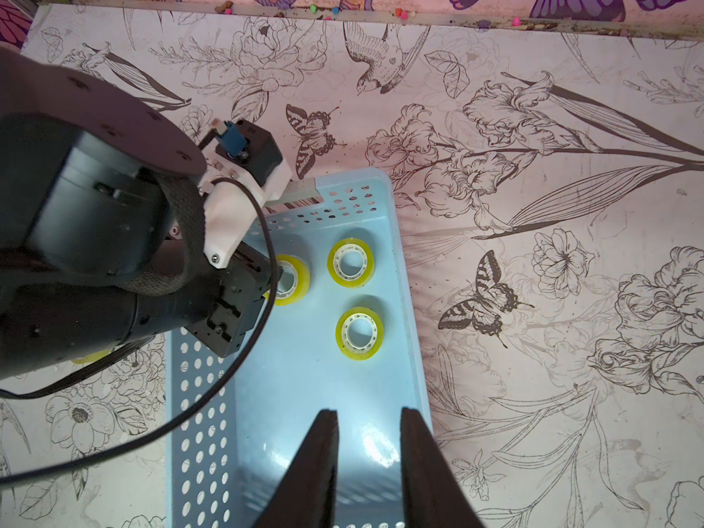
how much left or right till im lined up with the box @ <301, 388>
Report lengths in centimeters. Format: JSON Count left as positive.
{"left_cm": 7.2}
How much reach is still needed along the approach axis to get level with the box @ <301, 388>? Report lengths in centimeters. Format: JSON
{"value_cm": 16.0}
